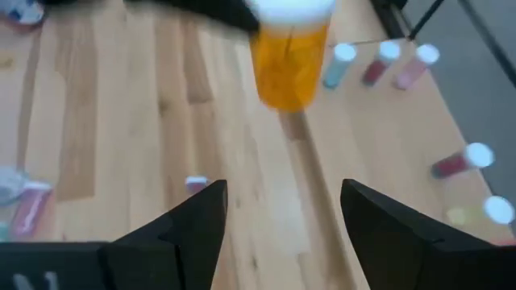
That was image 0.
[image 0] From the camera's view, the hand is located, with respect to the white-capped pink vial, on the left.
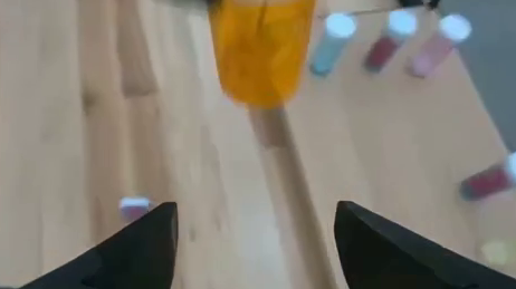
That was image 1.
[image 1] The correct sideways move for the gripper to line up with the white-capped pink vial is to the right.
